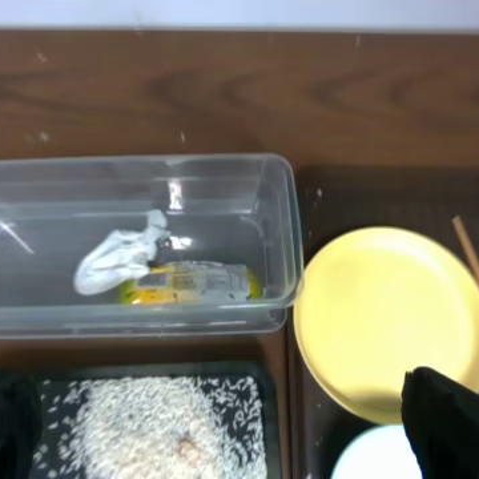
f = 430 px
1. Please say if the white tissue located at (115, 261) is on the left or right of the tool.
Left.
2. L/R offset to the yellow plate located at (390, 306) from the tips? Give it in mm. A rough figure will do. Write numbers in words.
One hundred sixty-nine millimetres right.
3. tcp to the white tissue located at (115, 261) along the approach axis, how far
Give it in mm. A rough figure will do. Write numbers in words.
Two hundred eighty-two millimetres.
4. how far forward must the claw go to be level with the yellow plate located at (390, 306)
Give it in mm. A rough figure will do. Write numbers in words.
Two hundred seventy-nine millimetres.
